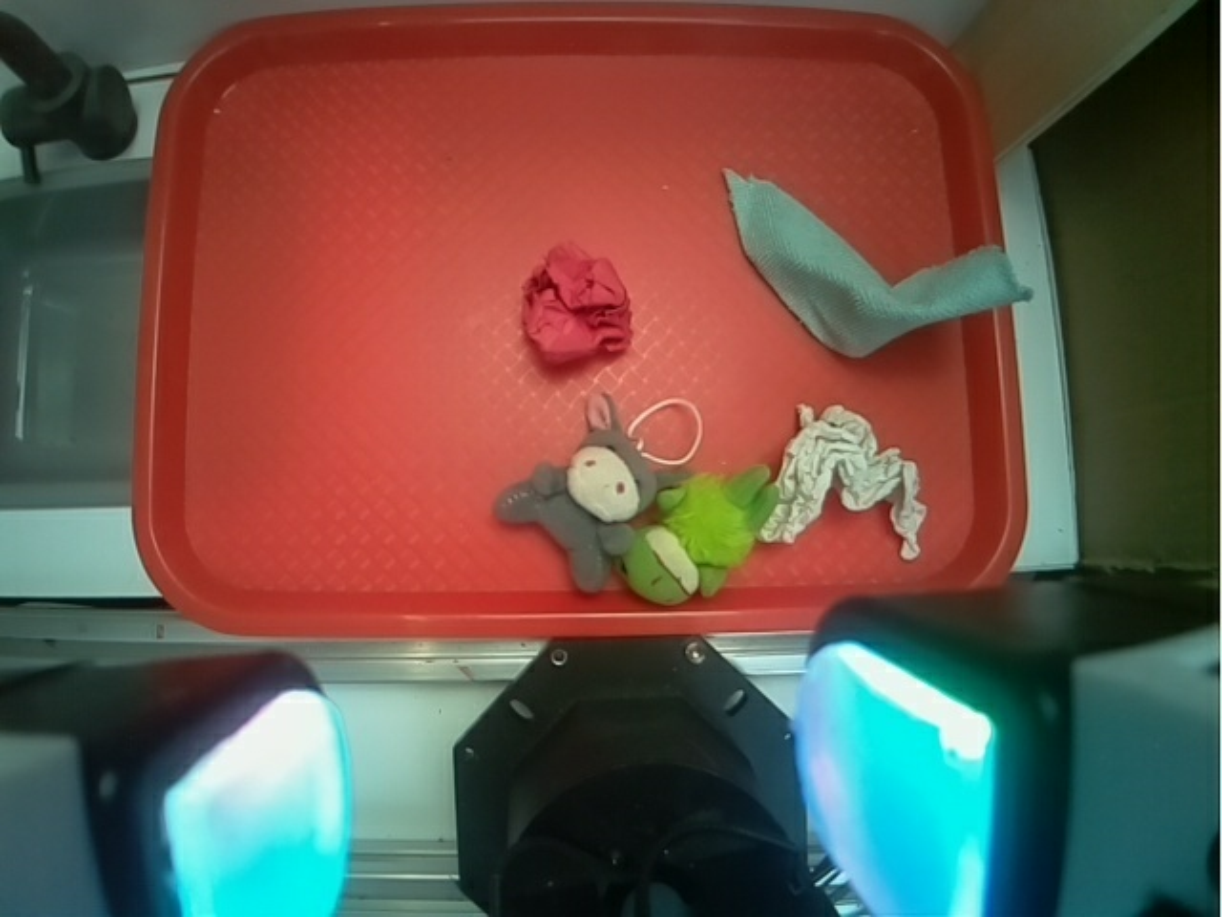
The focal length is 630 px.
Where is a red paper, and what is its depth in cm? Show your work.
Location: (579, 304)
Endpoints: (559, 245), (586, 358)
Span in pixels = sqrt((586 - 559)^2 + (358 - 245)^2) = 116 px
Physical span ≈ 4.8 cm
Depth = focal length * physical span / span in pixels = 630 * 4.8 / 116 = 26.1 cm
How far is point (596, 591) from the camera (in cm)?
26.8
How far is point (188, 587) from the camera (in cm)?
27.3
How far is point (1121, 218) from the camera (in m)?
0.270
